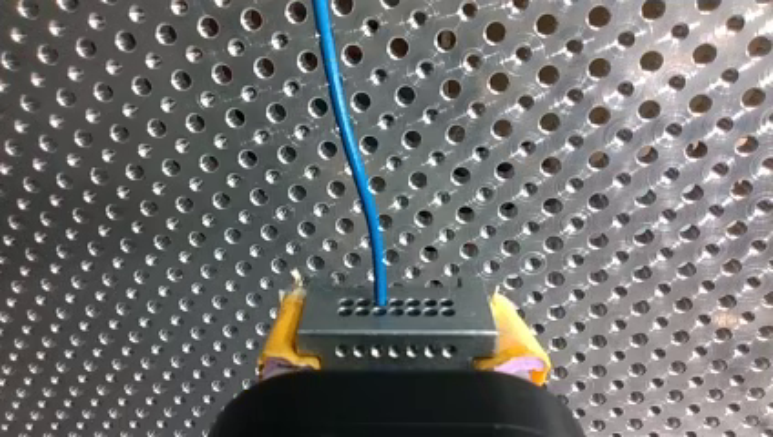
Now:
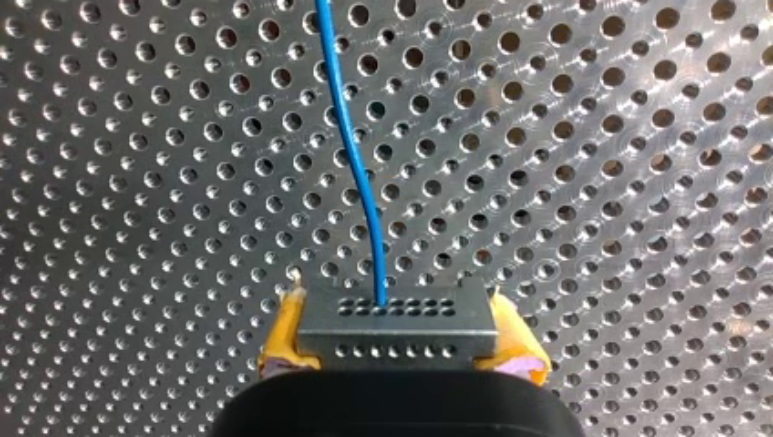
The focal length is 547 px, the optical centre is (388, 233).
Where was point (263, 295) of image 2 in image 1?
[248, 290]
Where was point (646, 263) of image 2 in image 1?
[632, 255]
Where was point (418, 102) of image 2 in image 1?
[403, 93]
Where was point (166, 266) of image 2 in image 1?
[150, 260]
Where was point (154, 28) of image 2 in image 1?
[133, 17]
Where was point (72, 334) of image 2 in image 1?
[54, 329]
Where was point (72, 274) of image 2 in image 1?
[53, 268]
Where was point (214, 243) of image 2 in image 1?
[198, 236]
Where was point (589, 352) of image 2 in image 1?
[576, 345]
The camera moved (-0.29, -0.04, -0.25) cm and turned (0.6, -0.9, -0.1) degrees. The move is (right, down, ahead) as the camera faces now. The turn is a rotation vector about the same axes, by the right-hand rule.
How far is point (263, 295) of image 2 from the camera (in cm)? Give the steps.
In image 1: (248, 290)
Lens distortion: small
Without the rotation = (248, 290) rotated by (-0.6, 0.9, 0.1) degrees = (257, 295)
Disparity in x = 257 − 263 = -6 px, too small to triangulate
Estimated depth ≈ 30.3 cm
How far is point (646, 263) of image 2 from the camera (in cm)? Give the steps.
In image 1: (632, 255)
Lens distortion: small
Without the rotation = (632, 255) rotated by (-0.6, 0.9, 0.1) degrees = (642, 261)
Disparity in x = 642 − 646 = -4 px, too small to triangulate
Estimated depth ≈ 26.3 cm
